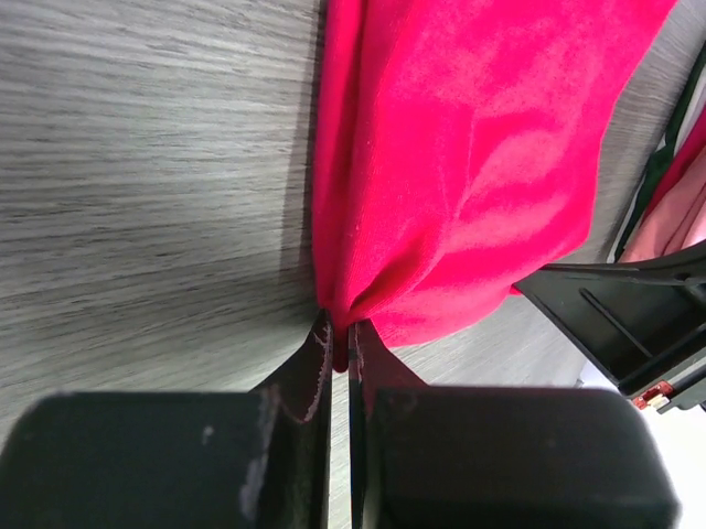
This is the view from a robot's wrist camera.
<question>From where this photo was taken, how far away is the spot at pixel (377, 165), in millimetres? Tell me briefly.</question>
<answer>It's about 127 millimeters away.</answer>
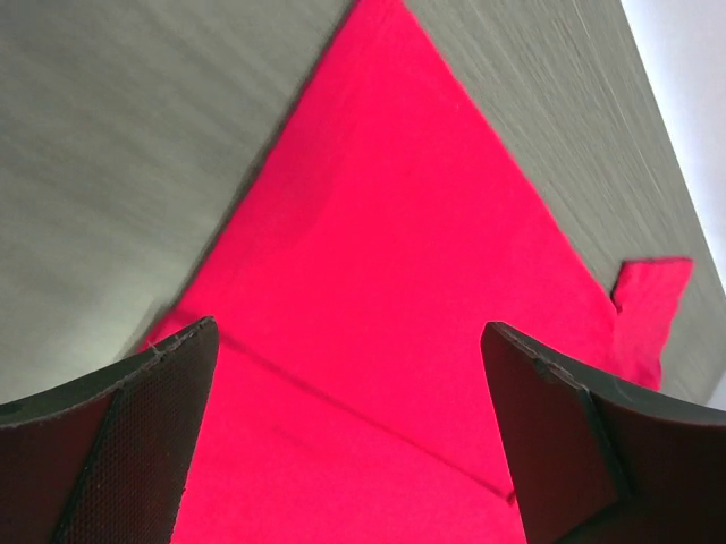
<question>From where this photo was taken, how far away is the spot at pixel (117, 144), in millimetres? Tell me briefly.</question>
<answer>It's about 180 millimeters away.</answer>
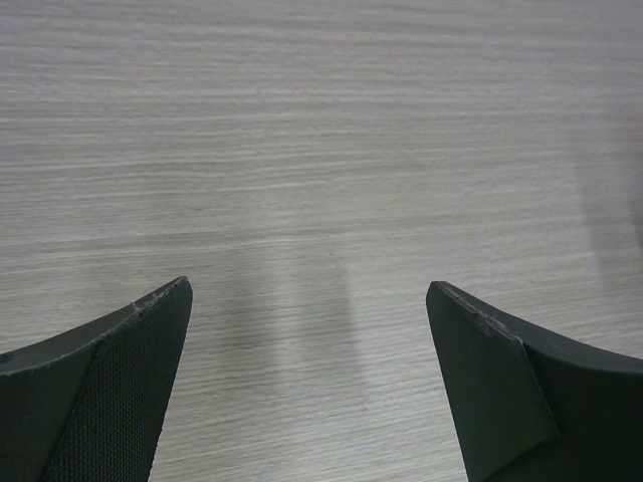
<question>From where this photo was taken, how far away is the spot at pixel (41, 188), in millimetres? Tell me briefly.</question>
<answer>It's about 231 millimeters away.</answer>
